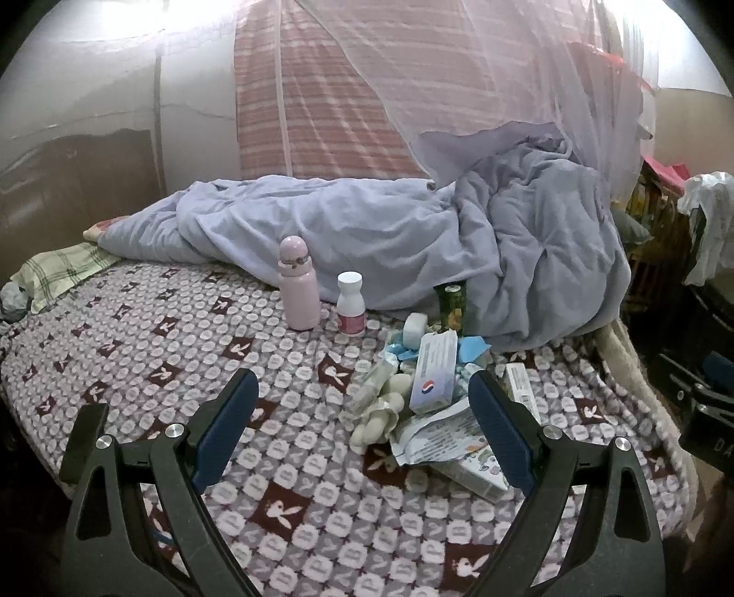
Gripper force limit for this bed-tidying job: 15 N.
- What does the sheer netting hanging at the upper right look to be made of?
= It looks like a thin mesh fabric.
- Work out how far the torn foil wrapper at (436,441) is from the camera's viewpoint. Give it in inches. No need to be exact. Digits only.
= 10
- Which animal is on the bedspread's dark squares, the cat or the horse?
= Neither, they look like rabbit heads.
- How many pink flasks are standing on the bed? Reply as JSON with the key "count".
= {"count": 1}
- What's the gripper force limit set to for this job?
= The gripper force limit is 15 N.
